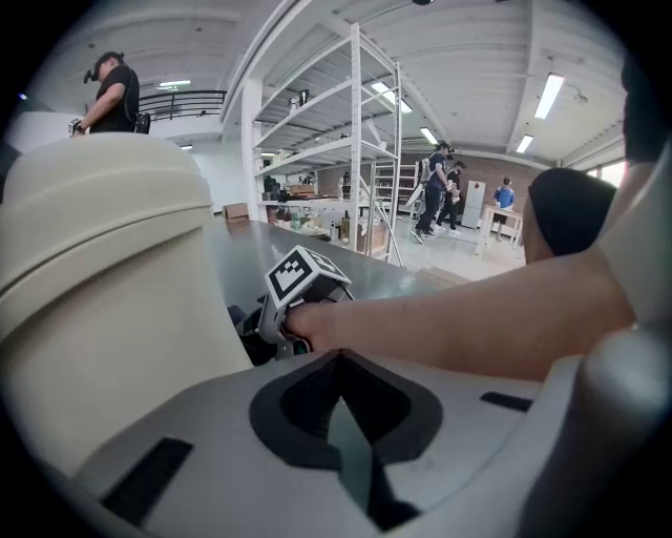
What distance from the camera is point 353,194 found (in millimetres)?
961

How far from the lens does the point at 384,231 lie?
4.920 feet

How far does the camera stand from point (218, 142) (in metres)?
3.416

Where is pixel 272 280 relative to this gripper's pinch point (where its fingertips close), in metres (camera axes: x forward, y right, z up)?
(0.081, -0.091, 0.041)

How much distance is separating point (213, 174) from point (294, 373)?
615.1cm

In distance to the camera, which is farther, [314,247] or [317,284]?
[314,247]

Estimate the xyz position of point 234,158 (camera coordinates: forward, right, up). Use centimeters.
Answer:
(396.2, -336.4, 365.9)

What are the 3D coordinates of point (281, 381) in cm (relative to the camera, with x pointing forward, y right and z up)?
(7.0, -2.9, -5.8)

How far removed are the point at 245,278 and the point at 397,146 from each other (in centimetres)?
154.6

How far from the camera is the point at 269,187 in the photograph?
3.455 m

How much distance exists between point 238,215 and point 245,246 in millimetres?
1554

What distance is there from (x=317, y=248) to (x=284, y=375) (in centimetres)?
107.7

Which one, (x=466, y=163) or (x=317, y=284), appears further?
(x=466, y=163)

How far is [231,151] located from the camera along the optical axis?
3.810 m

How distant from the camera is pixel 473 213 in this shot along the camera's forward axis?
410.3 centimetres

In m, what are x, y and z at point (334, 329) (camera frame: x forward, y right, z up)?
(0.154, -0.004, -0.059)

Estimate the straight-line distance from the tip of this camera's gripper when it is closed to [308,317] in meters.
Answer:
0.070

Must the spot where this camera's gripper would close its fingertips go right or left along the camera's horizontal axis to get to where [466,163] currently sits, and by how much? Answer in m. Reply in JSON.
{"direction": "right", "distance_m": 4.384}

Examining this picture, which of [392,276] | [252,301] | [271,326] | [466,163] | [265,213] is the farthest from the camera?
[466,163]

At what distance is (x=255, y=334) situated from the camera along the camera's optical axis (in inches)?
7.50

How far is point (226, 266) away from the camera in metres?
0.874

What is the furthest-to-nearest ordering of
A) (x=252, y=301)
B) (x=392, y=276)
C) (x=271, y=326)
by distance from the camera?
(x=392, y=276), (x=252, y=301), (x=271, y=326)

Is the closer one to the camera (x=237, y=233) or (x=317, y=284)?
(x=317, y=284)

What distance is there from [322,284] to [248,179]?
2.666 meters

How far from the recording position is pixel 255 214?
227.8 cm

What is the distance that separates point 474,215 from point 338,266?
578.7 centimetres

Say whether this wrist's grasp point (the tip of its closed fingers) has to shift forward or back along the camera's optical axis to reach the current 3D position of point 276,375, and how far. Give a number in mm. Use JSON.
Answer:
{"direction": "back", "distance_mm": 36}
